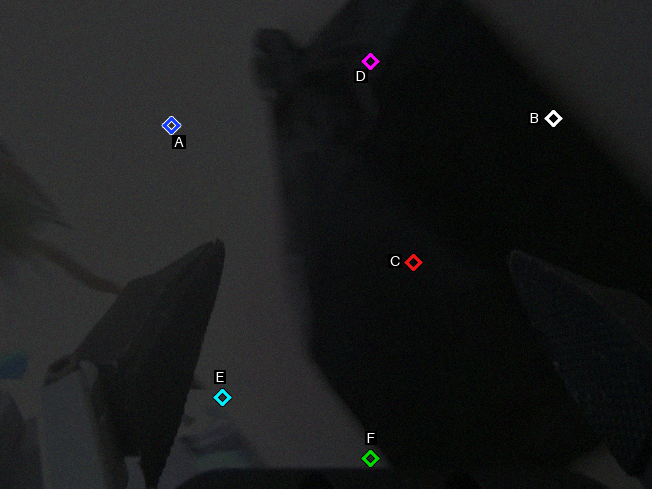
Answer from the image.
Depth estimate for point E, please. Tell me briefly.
Close to 62.4 cm.
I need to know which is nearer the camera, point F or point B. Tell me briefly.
It's point B.
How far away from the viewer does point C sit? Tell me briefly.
That's 41.0 cm.
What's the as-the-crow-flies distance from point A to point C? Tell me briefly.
Around 37.3 cm.
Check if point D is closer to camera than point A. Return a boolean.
true
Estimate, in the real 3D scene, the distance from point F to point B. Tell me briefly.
Around 43.4 cm.
